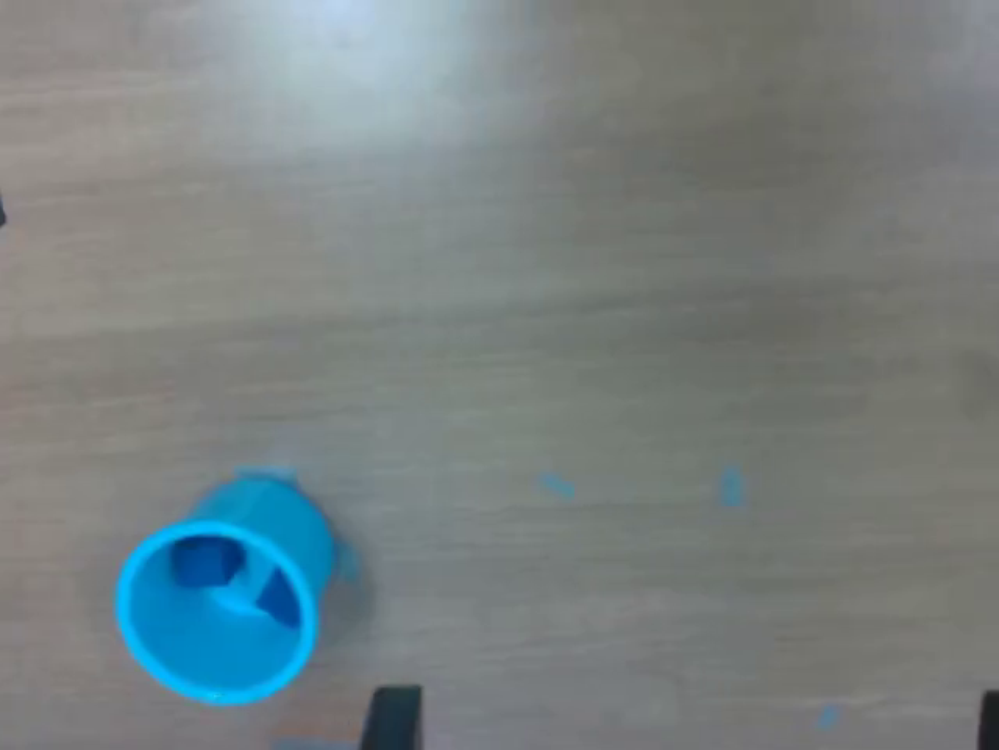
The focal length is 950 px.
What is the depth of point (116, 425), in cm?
52.5
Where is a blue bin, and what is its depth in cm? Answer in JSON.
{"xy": [220, 592], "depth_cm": 54.6}
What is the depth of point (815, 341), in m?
0.482
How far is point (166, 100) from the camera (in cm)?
46.9
